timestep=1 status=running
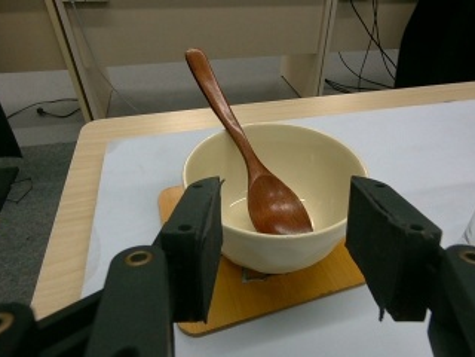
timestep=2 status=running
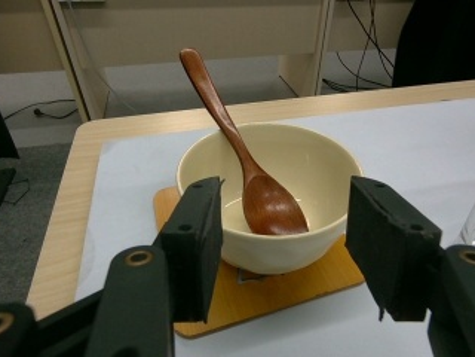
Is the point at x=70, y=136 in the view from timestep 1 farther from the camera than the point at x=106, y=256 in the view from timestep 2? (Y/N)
Y
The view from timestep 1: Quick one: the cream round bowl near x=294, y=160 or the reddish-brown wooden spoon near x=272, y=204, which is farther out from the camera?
The cream round bowl
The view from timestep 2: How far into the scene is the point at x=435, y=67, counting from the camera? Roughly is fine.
1.4m
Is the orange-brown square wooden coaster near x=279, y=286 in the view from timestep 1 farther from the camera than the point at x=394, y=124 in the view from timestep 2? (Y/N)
N
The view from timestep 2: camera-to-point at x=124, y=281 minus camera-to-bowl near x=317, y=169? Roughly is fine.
-0.2m
